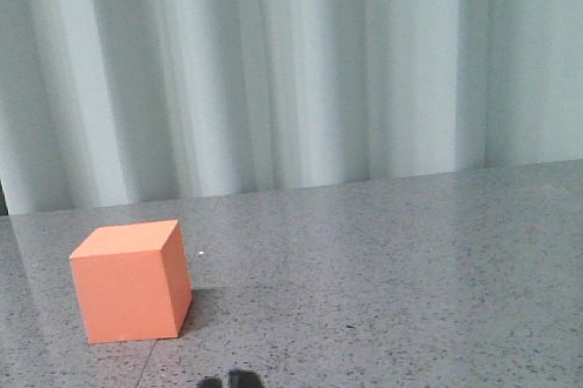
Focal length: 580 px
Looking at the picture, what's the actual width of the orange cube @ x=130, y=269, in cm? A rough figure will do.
8

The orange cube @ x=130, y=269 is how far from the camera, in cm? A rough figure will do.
36

